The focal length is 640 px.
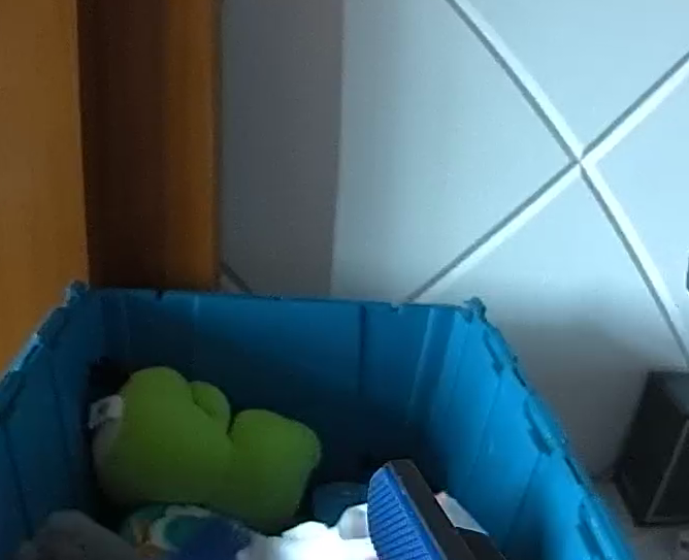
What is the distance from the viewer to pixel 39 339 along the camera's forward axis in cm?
46.4

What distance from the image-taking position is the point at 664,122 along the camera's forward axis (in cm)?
71.5

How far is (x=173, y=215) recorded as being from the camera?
0.629 m

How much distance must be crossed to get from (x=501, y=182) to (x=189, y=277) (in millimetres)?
379

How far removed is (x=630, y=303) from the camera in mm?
794

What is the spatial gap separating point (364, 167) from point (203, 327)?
0.265m

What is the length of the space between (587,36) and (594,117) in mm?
95

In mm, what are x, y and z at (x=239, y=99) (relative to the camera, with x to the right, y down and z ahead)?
(-113, -205, 694)

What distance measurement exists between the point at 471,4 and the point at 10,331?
0.630 meters

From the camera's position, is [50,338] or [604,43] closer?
[50,338]

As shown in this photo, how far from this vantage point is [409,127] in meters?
0.712

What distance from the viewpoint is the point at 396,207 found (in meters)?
0.744

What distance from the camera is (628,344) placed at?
0.813 meters

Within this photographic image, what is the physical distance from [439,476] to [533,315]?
278 millimetres

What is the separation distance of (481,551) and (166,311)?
547 millimetres

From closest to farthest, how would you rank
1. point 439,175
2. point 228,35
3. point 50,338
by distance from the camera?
point 50,338 < point 228,35 < point 439,175

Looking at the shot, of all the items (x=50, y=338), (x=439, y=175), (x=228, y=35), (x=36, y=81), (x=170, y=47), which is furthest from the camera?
(x=439, y=175)

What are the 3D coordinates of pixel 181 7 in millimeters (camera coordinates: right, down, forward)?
(-145, -263, 557)

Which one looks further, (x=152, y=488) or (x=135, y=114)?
(x=135, y=114)

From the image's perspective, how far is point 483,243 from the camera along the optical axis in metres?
0.763

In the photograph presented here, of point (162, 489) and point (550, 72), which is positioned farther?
point (550, 72)

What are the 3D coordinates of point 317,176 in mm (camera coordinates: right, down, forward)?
(-30, -118, 729)

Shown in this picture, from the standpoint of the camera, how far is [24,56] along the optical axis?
0.518 m
